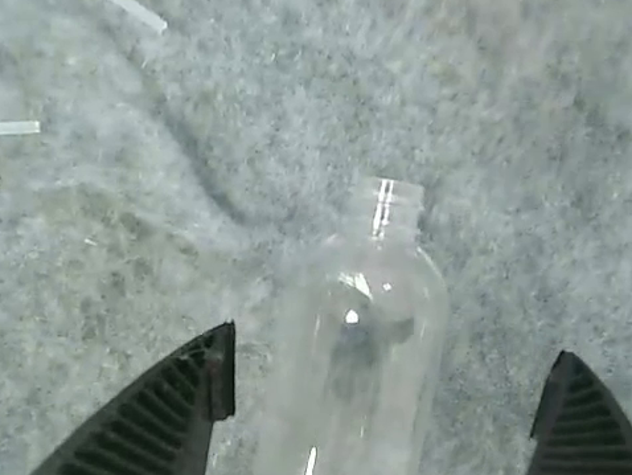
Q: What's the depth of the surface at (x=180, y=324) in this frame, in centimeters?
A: About 17.4 centimeters.
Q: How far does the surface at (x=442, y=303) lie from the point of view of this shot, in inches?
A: 7.3 inches, roughly.
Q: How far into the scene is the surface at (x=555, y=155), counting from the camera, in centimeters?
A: The surface at (x=555, y=155) sits about 18.3 centimeters away.
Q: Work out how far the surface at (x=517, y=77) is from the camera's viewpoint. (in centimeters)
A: I'd estimate 17.7 centimeters.
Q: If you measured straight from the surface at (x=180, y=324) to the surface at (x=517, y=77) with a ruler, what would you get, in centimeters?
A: About 12.2 centimeters, straight-line.
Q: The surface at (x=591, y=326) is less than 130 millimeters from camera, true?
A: No
